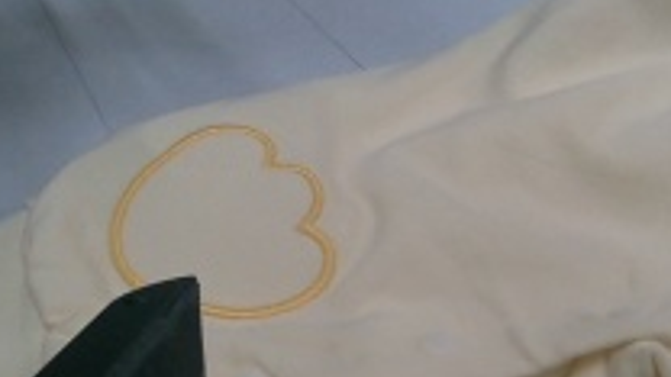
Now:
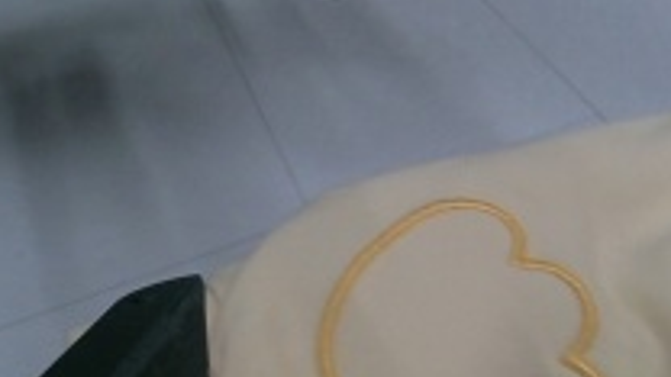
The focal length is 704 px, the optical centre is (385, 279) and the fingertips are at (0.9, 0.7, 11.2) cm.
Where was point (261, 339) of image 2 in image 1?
[61, 233]
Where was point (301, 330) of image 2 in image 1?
[94, 225]
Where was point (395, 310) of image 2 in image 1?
[169, 207]
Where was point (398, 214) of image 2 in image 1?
[174, 140]
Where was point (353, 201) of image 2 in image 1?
[137, 134]
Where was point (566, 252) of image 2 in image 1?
[306, 156]
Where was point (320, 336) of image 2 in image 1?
[111, 230]
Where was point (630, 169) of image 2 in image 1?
[370, 99]
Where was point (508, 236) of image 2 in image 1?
[261, 149]
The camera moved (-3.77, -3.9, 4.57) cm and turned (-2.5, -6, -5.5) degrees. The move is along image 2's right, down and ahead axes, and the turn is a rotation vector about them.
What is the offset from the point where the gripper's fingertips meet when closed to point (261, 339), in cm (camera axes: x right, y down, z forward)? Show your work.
Match in image 1: (61, 233)
Lens distortion: small
Corrected for the turn = (61, 233) rotated by (2.5, 6, 5.5) degrees = (152, 178)
Shift in y = 178 − 339 = -161 px
Pixels from centre = 178 − 279 = -101 px
Depth = (focal length × move down − pixels from centre × move ahead) ÷ shift = (704 × (-3.9) − (-101) × 4.57) ÷ (-161) = (-2745.6 − (-461.57)) ÷ (-161) = -2284.03 ÷ (-161) = 14.2 cm
Right of the camera = (x − centre x) × depth ÷ focal length = (261 − 385) × 14.2 ÷ 704 = -2.5 cm
Down from the camera = (y − centre y) × depth ÷ focal length = (339 − 279) × 14.2 ÷ 704 = 1.2 cm
Offset = (right, down, depth) − fingertips = (-2.5, 1.2, 14.2) − (0.9, 0.7, 11.2) = (-3.4, 0.5, 3.0) cm
Is that point where the fingertips would close? no
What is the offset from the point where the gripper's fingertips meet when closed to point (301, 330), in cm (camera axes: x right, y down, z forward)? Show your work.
Match in image 1: (94, 225)
Lens distortion: small
Corrected for the turn = (94, 225) rotated by (2.5, 6, 5.5) degrees = (183, 173)
Shift in y = 173 − 330 = -157 px
Pixels from centre = 173 − 279 = -106 px
Depth = (focal length × move down − pixels from centre × move ahead) ÷ shift = (704 × (-3.9) − (-106) × 4.57) ÷ (-157) = (-2745.6 − (-484.42)) ÷ (-157) = -2261.18 ÷ (-157) = 14.4 cm
Right of the camera = (x − centre x) × depth ÷ focal length = (301 − 385) × 14.4 ÷ 704 = -1.7 cm
Down from the camera = (y − centre y) × depth ÷ focal length = (330 − 279) × 14.4 ÷ 704 = 1.0 cm
Offset = (right, down, depth) − fingertips = (-1.7, 1.0, 14.4) − (0.9, 0.7, 11.2) = (-2.6, 0.3, 3.2) cm
Is that point where the fingertips would close? no
